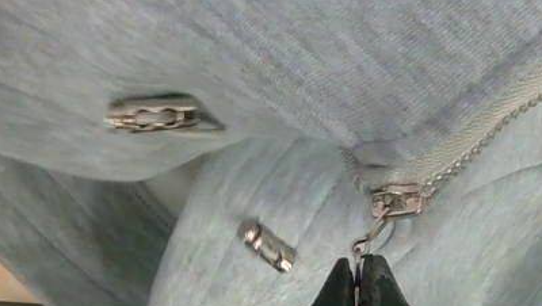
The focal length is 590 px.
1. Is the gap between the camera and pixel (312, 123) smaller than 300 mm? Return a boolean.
True
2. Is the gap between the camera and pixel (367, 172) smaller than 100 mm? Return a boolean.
False
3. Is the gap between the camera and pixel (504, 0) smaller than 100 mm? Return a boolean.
False
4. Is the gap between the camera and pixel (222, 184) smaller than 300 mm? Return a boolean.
True
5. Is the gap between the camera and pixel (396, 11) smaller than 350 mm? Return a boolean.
True
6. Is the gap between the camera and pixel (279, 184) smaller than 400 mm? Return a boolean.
True
